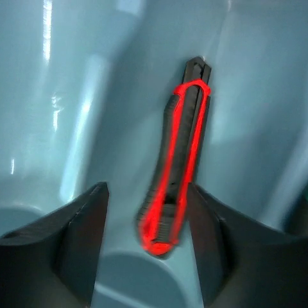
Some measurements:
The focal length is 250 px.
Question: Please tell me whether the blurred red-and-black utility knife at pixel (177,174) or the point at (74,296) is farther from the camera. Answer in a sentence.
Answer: I'd go with the blurred red-and-black utility knife at pixel (177,174).

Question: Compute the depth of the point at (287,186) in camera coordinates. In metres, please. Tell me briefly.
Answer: 0.134 meters.

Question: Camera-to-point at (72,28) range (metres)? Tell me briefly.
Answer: Maybe 0.196 meters.

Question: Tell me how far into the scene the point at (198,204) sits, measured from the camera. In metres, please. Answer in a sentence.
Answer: It's 0.110 meters away.

